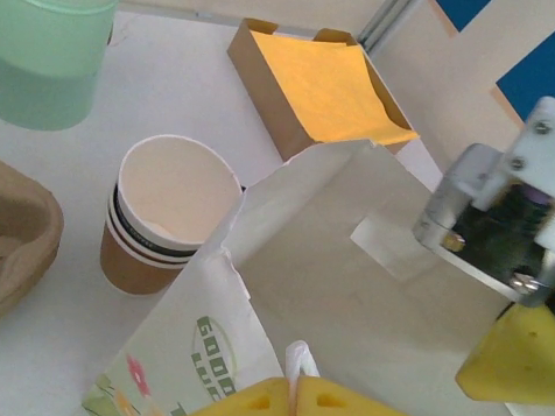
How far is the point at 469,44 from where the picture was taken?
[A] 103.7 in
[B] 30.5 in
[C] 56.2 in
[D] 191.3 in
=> [B] 30.5 in
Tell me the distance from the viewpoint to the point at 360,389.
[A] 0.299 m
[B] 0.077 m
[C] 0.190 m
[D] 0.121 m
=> [A] 0.299 m
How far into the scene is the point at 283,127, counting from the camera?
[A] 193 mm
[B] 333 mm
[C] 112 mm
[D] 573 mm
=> [D] 573 mm
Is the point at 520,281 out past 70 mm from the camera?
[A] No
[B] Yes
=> [B] Yes
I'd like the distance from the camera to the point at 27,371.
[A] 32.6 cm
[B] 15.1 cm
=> [A] 32.6 cm
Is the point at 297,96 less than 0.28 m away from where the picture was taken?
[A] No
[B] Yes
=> [A] No
